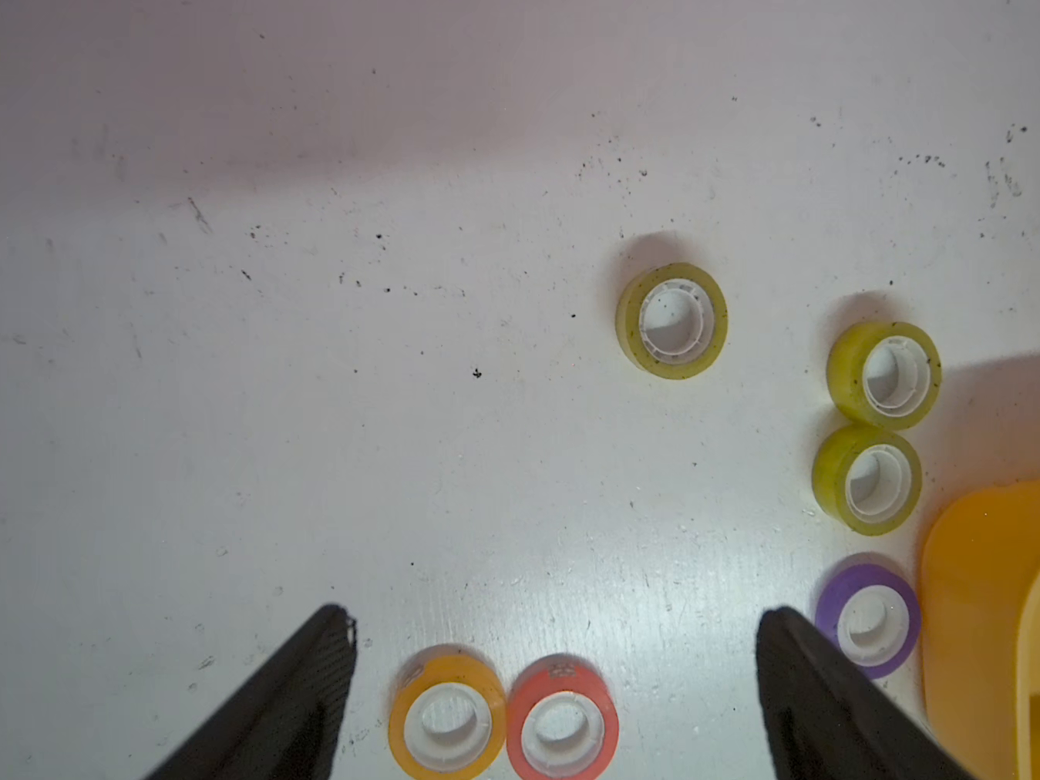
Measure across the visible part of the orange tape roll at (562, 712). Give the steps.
True size ≈ 5.3 cm
Edges: (509, 722), (618, 726)
Apparent size = √((618 − 509)² + (726 − 722)²) = 109 px
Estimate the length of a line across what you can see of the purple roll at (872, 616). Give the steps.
True size ≈ 5.7 cm
Edges: (832, 578), (911, 652)
Apparent size = √((911 − 832)² + (652 − 578)²) = 108 px
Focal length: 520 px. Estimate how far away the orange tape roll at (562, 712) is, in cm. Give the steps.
Depth = focal length × true size ÷ apparent size = 520 × 5.3 ÷ 109 = 25.3 cm
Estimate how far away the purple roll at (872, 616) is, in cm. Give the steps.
Depth = focal length × true size ÷ apparent size = 520 × 5.7 ÷ 108 = 27.4 cm
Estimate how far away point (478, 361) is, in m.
0.236
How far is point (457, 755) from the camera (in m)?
0.243
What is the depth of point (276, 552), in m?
0.230
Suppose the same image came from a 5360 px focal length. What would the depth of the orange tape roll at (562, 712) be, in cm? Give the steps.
Depth = focal length × true size ÷ apparent size = 5360 × 5.3 ÷ 109 = 260.6 cm
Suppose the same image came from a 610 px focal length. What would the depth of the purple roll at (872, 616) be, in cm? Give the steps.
Depth = focal length × true size ÷ apparent size = 610 × 5.7 ÷ 108 = 32.2 cm
